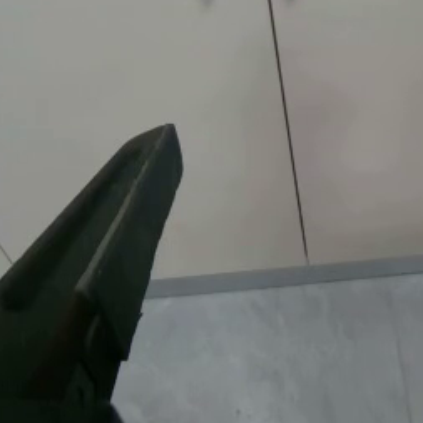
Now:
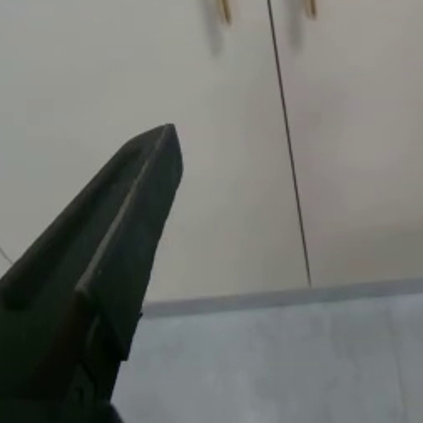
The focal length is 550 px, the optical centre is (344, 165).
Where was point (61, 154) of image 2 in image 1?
[45, 118]
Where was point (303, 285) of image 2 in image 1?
[301, 263]
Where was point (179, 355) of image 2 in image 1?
[172, 336]
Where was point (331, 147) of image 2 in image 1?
[329, 113]
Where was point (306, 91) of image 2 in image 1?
[303, 50]
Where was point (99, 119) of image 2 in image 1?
[85, 80]
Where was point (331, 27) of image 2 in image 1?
out of view
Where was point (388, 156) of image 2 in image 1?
[389, 123]
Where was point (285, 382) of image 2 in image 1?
[281, 363]
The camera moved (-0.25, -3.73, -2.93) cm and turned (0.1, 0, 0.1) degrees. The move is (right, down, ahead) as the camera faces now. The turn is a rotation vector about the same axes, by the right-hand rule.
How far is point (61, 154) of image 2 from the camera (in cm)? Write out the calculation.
Same point in image 1: (45, 118)
Lens distortion: small
Without the rotation = (45, 118) rotated by (-0.1, 0, -0.1) degrees = (45, 119)
Shift in y = 119 - 154 = -35 px
Pixels from centre = 119 - 165 = -46 px
Depth = (focal length * move down - pixels from centre * move ahead) / shift = (550 * (-3.73) - (-46) * (-2.93)) / (-35) = (-2051.5 - 134.78) / (-35) = -2186.28 / (-35) = 62.5 cm
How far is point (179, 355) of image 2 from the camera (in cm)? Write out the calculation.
Same point in image 1: (172, 336)
Lens distortion: small
Without the rotation = (172, 336) rotated by (-0.1, 0, -0.1) degrees = (172, 337)
Shift in y = 337 - 355 = -18 px
Pixels from centre = 337 - 165 = 172 px
Depth = (focal length * move down - pixels from centre * move ahead) / shift = (550 * (-3.73) - 172 * (-2.93)) / (-18) = (-2051.5 - (-503.96)) / (-18) = -1547.54 / (-18) = 86.0 cm
